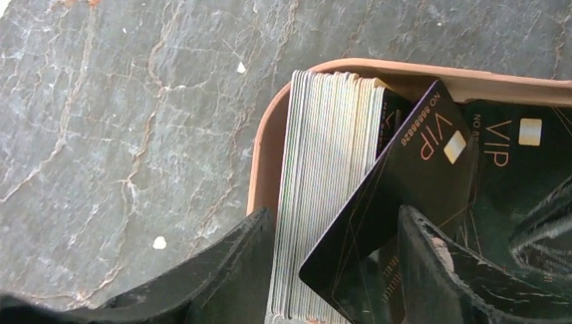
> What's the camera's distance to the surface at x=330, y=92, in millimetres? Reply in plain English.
Relative to the camera, the surface at x=330, y=92 sits at a depth of 142 mm.
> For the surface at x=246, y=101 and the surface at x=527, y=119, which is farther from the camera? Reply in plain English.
Of the surface at x=246, y=101 and the surface at x=527, y=119, the more remote from the camera is the surface at x=246, y=101.
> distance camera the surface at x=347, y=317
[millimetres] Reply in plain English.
The distance between the lens and the surface at x=347, y=317 is 136 mm.
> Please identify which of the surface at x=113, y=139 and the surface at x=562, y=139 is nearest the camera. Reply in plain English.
In this photo, of the surface at x=113, y=139 and the surface at x=562, y=139, the one closer to the camera is the surface at x=562, y=139.
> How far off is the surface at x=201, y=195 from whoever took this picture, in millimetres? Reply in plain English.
Looking through the camera, the surface at x=201, y=195 is about 222 mm away.
